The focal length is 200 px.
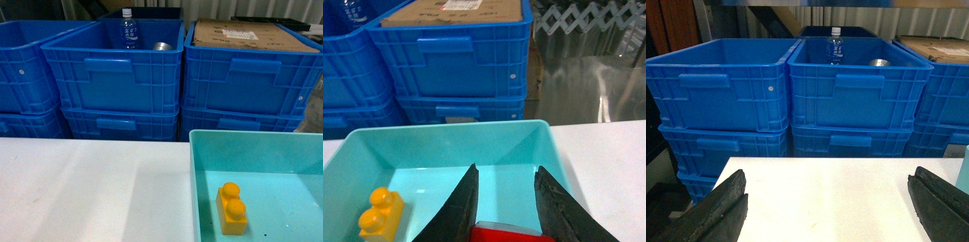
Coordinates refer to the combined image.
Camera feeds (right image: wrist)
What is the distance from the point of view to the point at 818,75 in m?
0.445

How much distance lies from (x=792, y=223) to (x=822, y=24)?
1784 millimetres

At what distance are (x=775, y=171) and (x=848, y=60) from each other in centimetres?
56.1

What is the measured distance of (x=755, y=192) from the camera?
0.404 metres

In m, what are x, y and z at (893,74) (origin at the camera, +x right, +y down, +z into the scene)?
(0.172, -0.110, 0.434)

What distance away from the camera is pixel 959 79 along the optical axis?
471 mm

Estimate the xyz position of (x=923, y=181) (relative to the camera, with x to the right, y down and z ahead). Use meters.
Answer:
(0.049, 0.025, 0.090)

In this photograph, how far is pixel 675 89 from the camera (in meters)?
0.441

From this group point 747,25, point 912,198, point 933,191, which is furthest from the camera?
point 747,25

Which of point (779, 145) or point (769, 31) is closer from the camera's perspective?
point (779, 145)

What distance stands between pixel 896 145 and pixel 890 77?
0.625ft

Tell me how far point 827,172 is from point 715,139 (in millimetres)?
280

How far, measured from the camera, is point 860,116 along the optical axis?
1.626ft

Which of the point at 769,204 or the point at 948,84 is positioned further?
the point at 948,84

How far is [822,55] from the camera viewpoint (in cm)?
80.6

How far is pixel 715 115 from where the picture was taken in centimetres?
47.1

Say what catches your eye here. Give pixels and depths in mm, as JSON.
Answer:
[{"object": "stacked blue crates", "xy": [855, 95], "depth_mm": 467}]

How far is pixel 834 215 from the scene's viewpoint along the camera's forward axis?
35.9cm
